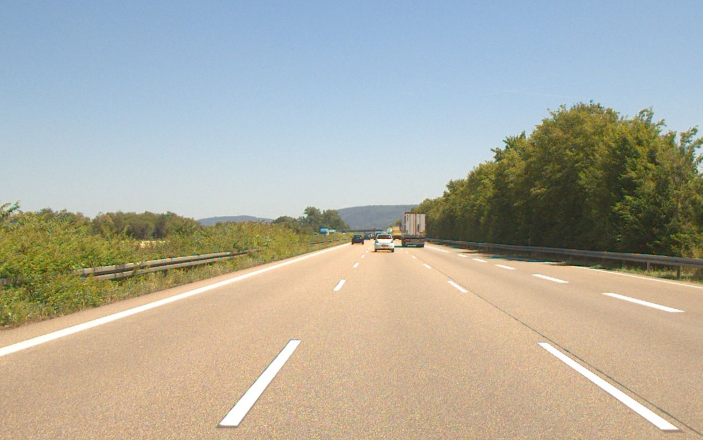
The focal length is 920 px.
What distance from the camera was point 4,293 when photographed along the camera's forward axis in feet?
50.9

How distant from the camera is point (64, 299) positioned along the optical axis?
17.5 metres

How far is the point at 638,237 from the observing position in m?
42.2

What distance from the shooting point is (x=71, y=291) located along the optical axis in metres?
18.1

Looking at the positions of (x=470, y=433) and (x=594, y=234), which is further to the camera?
(x=594, y=234)

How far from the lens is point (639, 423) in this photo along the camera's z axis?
297 inches

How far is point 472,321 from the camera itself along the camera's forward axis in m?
16.6

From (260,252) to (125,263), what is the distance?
2551 centimetres

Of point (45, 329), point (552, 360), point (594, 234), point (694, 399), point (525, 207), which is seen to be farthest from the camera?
point (525, 207)

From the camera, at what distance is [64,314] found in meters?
17.2

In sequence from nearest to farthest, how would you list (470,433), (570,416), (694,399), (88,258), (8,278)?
1. (470,433)
2. (570,416)
3. (694,399)
4. (8,278)
5. (88,258)

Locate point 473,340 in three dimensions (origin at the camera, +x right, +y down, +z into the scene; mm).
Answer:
(1817, 1699, 13670)

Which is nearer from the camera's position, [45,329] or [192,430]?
[192,430]

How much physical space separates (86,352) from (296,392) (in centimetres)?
427

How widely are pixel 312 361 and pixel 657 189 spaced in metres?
35.3

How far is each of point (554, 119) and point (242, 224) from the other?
2435 cm

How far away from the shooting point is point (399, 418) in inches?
303

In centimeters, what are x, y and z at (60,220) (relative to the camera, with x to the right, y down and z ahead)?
(-667, 3, 2163)

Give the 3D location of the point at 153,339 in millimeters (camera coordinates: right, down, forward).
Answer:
(-2877, 1660, 13628)

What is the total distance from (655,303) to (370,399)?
14.2 meters

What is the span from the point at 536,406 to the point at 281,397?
2387 mm

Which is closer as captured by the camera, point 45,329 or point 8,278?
point 45,329

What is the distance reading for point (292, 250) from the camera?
200 feet
